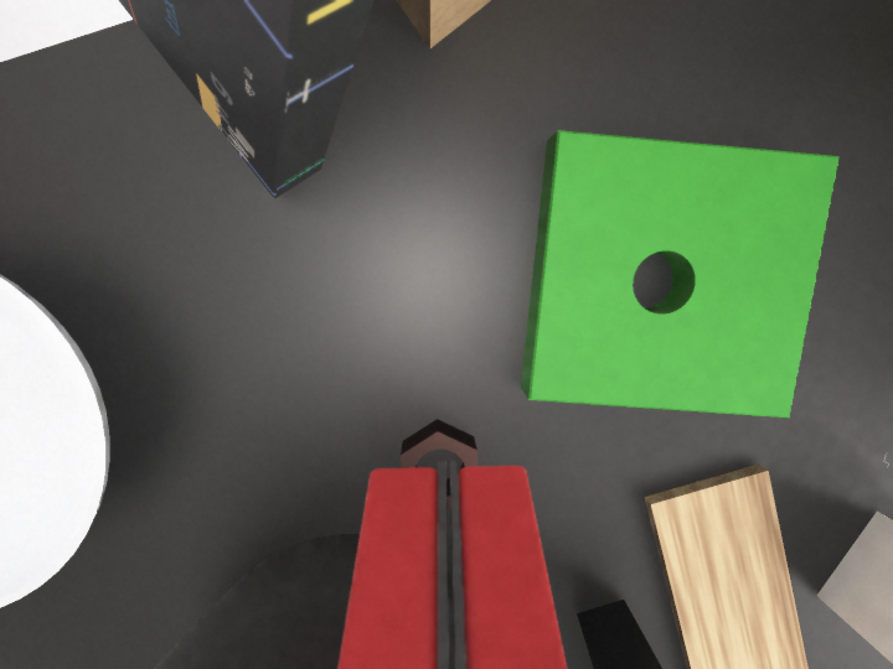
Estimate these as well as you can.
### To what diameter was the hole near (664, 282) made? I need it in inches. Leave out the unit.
0.6

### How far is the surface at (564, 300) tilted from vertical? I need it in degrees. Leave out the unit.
90

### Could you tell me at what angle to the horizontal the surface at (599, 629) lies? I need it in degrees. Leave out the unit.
90

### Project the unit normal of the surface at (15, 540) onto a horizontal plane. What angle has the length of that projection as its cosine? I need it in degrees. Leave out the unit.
45

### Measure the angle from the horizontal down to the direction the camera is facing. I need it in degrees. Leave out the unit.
81

